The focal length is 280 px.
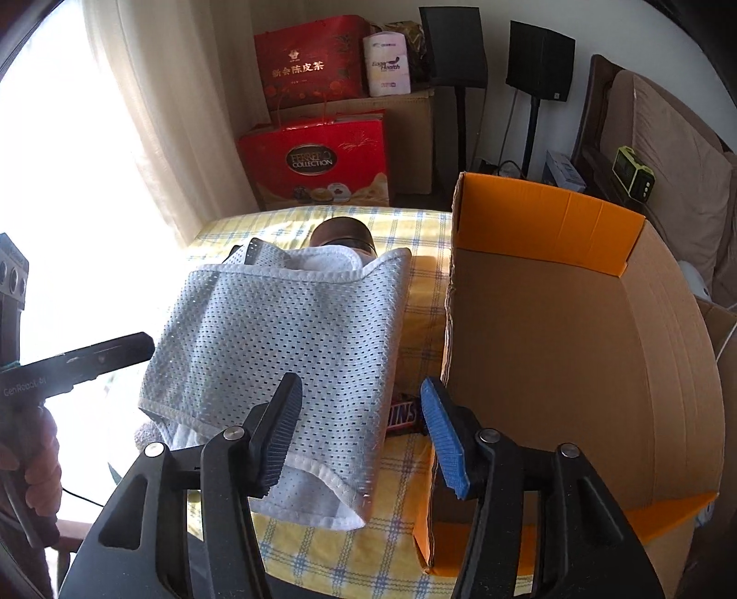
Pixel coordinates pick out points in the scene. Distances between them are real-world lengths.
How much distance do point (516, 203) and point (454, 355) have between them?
162mm

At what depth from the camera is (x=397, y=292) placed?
0.162 meters

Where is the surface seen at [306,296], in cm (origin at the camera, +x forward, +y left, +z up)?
(16.9, 3.3, 0.6)

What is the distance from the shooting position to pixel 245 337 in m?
0.156

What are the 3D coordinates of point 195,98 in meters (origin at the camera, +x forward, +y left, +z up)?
(0.311, 0.271, 0.341)

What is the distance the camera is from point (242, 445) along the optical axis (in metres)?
0.070

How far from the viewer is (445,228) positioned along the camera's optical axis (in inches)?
12.75

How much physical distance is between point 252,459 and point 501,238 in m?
0.298

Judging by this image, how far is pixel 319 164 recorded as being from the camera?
552 millimetres

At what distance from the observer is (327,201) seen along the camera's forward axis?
633 millimetres

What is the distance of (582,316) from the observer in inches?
9.02

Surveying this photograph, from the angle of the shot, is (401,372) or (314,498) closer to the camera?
(314,498)

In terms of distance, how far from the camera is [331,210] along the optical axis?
36.1 cm

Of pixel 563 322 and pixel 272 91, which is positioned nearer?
pixel 563 322

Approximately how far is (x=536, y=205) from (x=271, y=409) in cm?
28.5

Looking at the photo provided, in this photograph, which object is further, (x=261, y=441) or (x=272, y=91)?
(x=272, y=91)

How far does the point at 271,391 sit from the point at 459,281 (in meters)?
0.210
